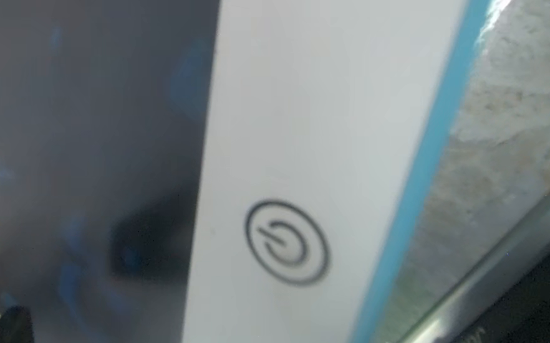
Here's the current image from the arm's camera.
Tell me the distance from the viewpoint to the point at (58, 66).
7.9 centimetres
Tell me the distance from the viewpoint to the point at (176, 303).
9.2 centimetres
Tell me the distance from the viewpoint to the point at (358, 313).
7.4 centimetres
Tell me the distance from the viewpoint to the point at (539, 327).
19.9 centimetres
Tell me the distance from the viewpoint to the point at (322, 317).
7.7 centimetres
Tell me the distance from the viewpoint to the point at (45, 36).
7.7 centimetres
